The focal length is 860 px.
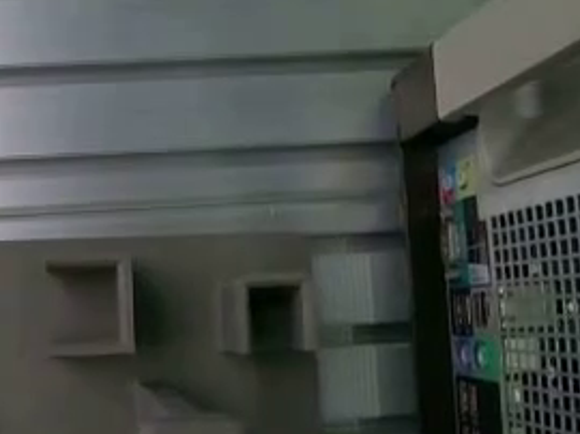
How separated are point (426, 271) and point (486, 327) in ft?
0.130

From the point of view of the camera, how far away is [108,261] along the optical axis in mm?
311

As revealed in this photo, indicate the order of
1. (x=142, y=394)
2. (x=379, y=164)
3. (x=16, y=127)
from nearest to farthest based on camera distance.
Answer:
(x=142, y=394)
(x=16, y=127)
(x=379, y=164)

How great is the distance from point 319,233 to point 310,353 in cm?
5.2

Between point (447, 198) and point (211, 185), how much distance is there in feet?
0.318

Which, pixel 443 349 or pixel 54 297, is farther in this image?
pixel 443 349

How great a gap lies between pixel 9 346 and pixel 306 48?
0.596 feet

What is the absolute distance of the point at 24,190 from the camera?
35.0 centimetres

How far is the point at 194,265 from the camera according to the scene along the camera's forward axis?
1.171ft

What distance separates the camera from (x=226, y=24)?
0.378m

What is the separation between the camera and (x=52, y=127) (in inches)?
13.98

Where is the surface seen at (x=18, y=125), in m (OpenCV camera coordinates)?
(-0.115, -0.039, 0.352)

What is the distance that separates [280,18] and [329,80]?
0.114 ft

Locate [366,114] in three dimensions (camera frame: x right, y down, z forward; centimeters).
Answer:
(3.2, -4.4, 38.8)

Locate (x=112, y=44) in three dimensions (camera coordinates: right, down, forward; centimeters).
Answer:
(-7.6, -7.5, 36.5)

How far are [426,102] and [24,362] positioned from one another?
0.623ft

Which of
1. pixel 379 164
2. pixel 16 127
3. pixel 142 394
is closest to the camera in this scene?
pixel 142 394

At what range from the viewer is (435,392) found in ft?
1.189

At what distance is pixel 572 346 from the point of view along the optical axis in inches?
11.20

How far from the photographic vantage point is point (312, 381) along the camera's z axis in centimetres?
36.4

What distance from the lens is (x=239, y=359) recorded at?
1.169 ft
